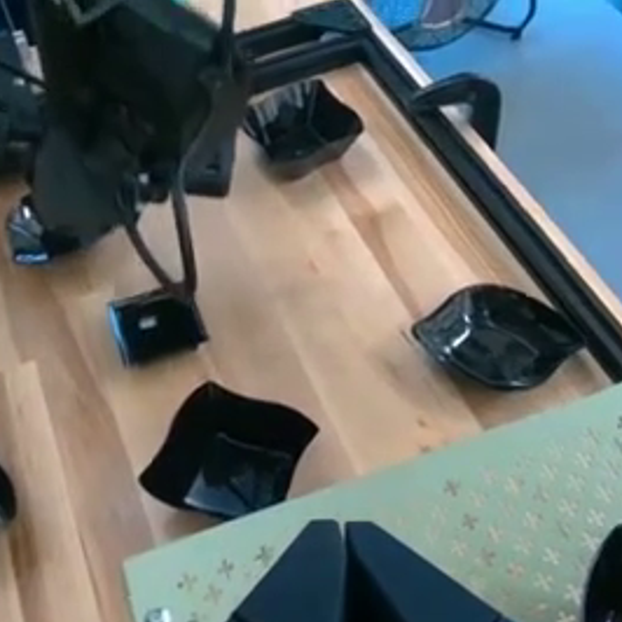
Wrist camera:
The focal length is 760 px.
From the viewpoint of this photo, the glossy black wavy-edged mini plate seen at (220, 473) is 45.6 centimeters away.
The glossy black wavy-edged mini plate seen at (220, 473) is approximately 8.1 centimeters in width.
